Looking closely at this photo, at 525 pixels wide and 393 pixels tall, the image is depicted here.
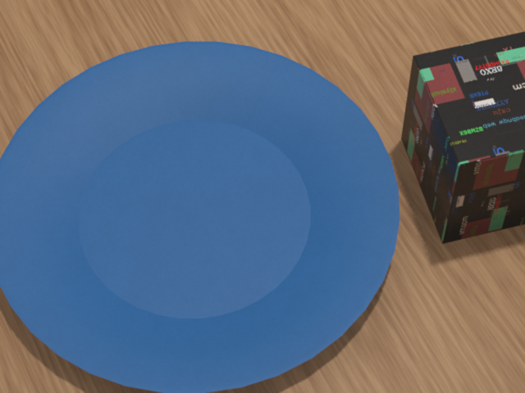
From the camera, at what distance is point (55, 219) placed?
67.3cm

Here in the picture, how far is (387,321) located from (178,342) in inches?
4.18

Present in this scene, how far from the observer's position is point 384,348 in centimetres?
64.1

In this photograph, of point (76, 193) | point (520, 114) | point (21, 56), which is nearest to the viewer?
point (520, 114)

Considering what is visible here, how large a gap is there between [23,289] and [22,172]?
0.071 m

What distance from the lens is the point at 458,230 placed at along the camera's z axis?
2.176 feet

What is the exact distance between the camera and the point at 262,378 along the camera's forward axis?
2.018ft

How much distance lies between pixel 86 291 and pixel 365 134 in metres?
0.170

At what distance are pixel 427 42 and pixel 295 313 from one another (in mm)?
198

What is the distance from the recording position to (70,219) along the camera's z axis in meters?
0.676

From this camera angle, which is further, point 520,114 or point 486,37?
point 486,37

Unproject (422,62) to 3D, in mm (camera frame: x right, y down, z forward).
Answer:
(80, -67, 641)

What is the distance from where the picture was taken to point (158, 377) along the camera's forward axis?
617 mm

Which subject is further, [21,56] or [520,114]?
[21,56]

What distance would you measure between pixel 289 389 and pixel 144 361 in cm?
7.2

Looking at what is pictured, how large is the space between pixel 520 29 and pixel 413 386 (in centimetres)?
23.7

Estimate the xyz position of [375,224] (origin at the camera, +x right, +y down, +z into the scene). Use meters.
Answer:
(0.058, 0.015, 0.662)

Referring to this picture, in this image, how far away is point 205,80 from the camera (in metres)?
0.716

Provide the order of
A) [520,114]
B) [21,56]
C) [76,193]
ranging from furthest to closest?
[21,56] → [76,193] → [520,114]

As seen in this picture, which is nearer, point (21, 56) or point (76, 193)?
point (76, 193)

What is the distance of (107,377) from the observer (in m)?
0.616

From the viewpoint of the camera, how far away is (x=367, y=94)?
724 millimetres

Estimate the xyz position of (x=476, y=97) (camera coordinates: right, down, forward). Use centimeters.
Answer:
(10.5, -4.9, 63.0)
